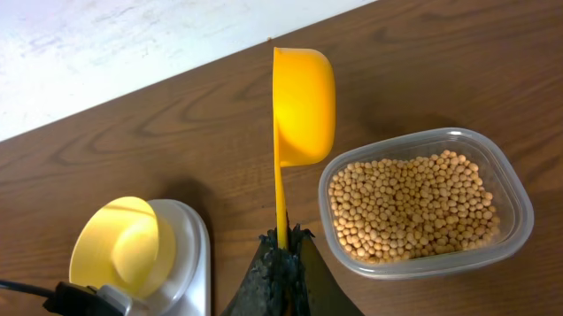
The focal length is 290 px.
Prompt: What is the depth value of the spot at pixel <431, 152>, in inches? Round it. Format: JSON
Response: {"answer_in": 11}

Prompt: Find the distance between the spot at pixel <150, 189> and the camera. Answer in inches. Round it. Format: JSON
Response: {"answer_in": 17}

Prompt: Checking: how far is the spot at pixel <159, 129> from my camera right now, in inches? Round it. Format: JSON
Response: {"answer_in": 19}

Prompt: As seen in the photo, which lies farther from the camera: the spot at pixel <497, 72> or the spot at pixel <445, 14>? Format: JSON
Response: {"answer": "spot at pixel <445, 14>"}

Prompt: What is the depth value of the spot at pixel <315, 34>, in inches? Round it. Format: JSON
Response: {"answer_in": 19}

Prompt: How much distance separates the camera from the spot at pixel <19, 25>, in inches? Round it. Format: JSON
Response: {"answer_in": 17}

